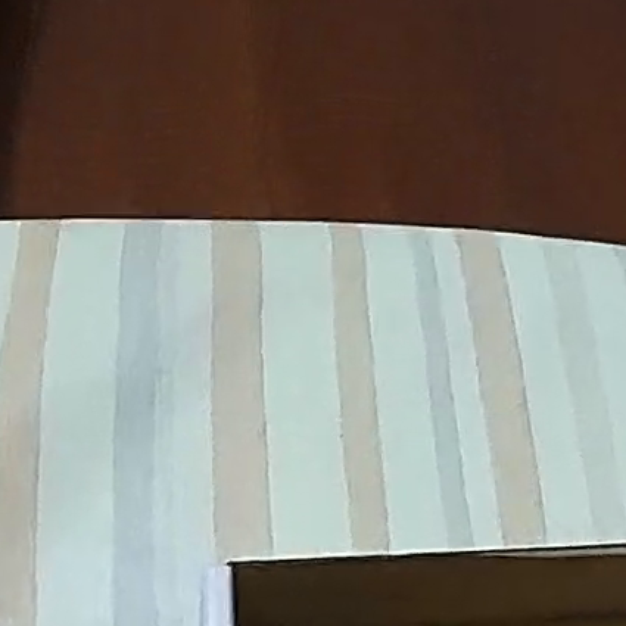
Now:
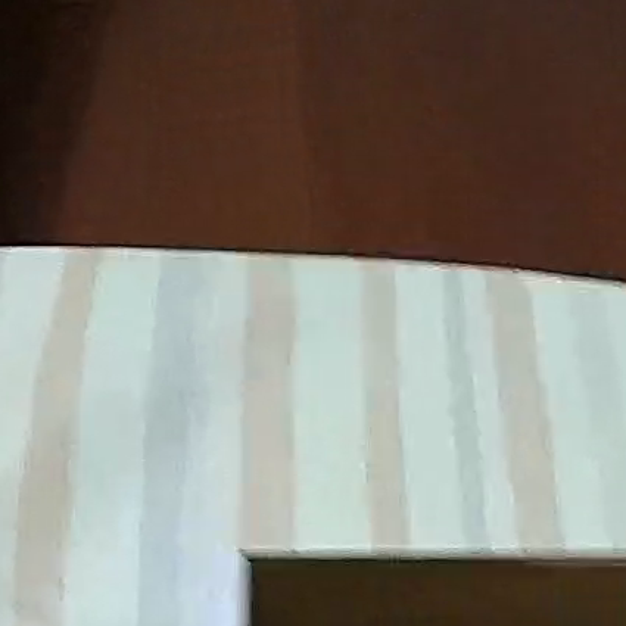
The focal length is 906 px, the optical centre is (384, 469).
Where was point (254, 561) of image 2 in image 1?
[234, 561]
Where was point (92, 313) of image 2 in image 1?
[52, 292]
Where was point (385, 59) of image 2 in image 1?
out of view
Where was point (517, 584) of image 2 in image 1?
[507, 577]
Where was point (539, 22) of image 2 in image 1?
out of view
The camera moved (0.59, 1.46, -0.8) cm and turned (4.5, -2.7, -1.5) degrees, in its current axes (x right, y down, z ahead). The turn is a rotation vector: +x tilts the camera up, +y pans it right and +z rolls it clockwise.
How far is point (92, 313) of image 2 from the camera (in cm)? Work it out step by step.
Same point in image 1: (52, 292)
Lens distortion: too large to triangulate
Depth: about 28.1 cm
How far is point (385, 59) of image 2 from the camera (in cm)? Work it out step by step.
Same point in image 1: out of view, so can't triangulate
Depth: about 101.8 cm
